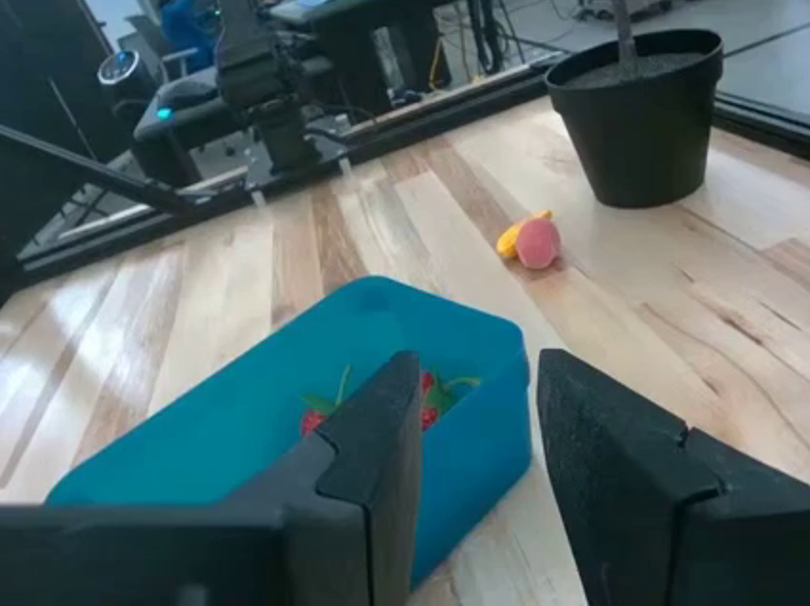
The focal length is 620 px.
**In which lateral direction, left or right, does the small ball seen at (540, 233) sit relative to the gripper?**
right

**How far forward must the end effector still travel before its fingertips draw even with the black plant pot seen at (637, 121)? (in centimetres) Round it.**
32 centimetres

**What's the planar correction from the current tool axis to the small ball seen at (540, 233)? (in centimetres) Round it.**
right: 7 centimetres; down: 7 centimetres

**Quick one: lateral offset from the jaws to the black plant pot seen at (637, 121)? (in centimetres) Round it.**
right: 13 centimetres

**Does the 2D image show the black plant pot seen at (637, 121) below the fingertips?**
no

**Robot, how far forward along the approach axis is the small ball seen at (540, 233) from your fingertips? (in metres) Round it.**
0.31 metres

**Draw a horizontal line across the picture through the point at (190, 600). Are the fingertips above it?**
yes

